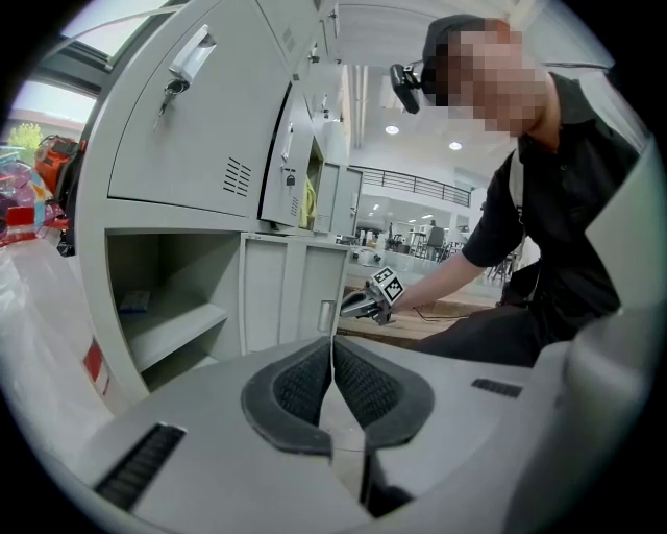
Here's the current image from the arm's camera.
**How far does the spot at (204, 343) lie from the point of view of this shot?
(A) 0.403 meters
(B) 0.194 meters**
(A)

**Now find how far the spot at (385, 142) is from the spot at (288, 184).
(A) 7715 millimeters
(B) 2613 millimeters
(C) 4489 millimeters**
(A)

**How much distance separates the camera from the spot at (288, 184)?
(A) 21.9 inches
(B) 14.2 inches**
(B)

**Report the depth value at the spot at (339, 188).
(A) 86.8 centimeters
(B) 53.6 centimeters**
(A)

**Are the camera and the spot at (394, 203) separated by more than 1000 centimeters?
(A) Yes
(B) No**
(B)

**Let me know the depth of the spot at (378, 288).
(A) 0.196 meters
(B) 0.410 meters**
(B)

